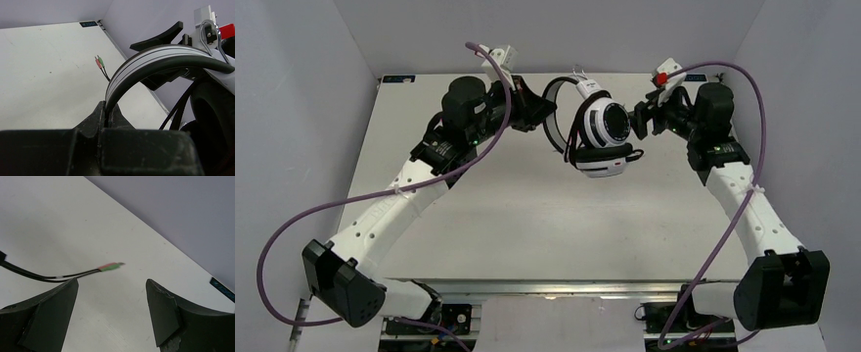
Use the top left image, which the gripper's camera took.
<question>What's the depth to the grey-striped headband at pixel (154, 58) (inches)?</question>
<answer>4.1 in</answer>
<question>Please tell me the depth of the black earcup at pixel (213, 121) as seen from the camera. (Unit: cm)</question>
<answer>14.8 cm</answer>
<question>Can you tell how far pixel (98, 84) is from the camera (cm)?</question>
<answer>60.3 cm</answer>
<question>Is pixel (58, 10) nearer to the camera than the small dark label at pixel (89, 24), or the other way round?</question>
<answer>Pixel (58, 10)</answer>
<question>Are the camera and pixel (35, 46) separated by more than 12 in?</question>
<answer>Yes</answer>
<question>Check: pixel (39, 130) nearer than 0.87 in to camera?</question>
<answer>No</answer>
